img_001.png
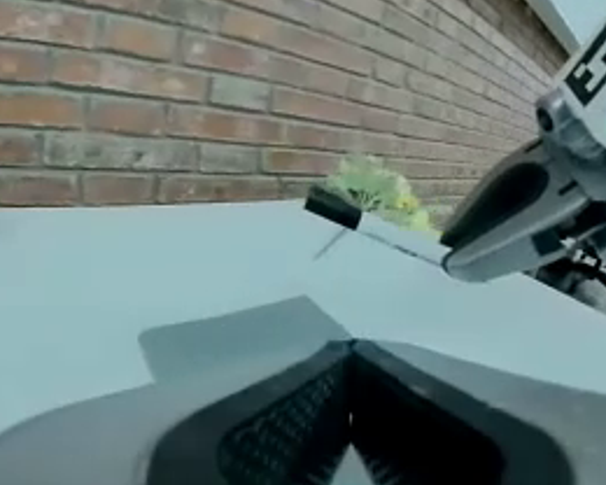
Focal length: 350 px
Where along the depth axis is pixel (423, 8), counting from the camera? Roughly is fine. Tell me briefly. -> Pixel (423, 8) has a depth from the camera of 70 cm.
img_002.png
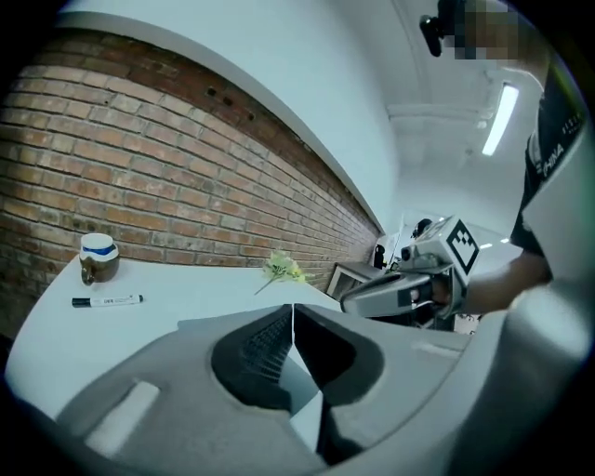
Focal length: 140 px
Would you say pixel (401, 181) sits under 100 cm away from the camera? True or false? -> false
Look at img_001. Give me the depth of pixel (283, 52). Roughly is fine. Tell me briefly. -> From where the picture was taken, pixel (283, 52) is about 58 cm away.
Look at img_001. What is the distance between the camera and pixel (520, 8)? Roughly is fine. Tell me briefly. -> Measured from the camera, pixel (520, 8) is 93 cm away.
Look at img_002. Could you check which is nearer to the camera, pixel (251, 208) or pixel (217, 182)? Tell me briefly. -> Pixel (251, 208) and pixel (217, 182) differ in depth, and the closer of them is pixel (217, 182).
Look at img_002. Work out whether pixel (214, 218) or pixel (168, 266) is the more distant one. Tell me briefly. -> For pixel (214, 218) versus pixel (168, 266), the deeper object is pixel (214, 218).
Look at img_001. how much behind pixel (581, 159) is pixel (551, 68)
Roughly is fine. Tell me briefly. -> Pixel (551, 68) is farther from the camera than pixel (581, 159) by 110 cm.
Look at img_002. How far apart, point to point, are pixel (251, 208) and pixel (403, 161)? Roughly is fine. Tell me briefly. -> Measured point to point, pixel (251, 208) and pixel (403, 161) are 363 cm apart.
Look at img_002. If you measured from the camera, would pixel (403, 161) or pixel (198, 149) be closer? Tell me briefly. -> In the depth comparison of pixel (403, 161) and pixel (198, 149), the closer one is pixel (198, 149).
